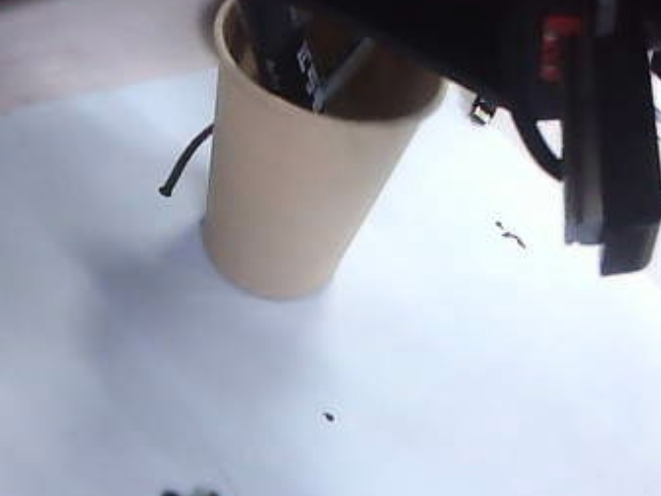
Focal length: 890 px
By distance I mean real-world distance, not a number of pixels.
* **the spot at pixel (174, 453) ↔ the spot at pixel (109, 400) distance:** 1.0 inches.
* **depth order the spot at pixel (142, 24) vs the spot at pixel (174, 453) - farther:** The spot at pixel (142, 24).
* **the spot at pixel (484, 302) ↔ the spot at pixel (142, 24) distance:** 7.9 inches.
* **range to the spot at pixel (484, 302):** 13.9 inches.
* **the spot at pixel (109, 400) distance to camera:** 11.0 inches.
